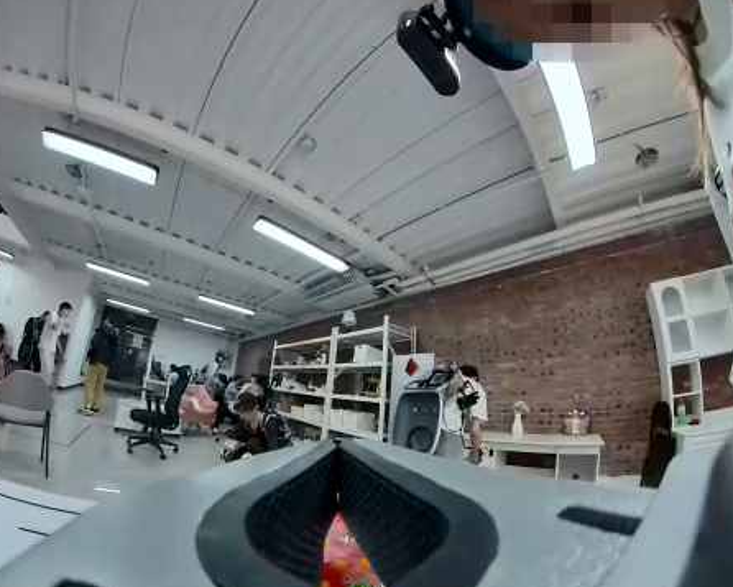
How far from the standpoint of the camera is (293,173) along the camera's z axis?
7.272ft

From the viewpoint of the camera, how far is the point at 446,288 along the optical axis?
3.361m

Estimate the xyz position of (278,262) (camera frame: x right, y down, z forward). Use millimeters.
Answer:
(-1403, -523, 3825)

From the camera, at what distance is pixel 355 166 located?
2.153 metres

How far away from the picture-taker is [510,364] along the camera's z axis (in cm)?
249.2

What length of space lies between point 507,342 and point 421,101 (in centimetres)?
244.6

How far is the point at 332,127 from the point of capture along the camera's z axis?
1783 millimetres

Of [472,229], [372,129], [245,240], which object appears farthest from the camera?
[245,240]

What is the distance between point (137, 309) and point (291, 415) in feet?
14.238

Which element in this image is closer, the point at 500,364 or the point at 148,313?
the point at 500,364

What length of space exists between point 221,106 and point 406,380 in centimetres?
308.2

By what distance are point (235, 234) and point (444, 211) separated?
104.65 inches

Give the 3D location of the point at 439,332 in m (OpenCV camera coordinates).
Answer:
(0.972, 0.509, 3.223)

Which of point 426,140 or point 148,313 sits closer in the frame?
point 426,140

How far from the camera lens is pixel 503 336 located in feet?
8.659

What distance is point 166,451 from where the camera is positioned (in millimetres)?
2079

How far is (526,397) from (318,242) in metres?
3.077

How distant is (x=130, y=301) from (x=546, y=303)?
745.2 centimetres

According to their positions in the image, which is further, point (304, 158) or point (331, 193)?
point (331, 193)

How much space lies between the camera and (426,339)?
131.16 inches

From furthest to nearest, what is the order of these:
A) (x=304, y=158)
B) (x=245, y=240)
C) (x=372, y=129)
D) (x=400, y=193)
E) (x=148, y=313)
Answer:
(x=148, y=313)
(x=245, y=240)
(x=400, y=193)
(x=304, y=158)
(x=372, y=129)

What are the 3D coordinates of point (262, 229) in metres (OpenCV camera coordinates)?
(-1.044, -0.671, 2.357)

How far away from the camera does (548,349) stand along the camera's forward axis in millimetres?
2270
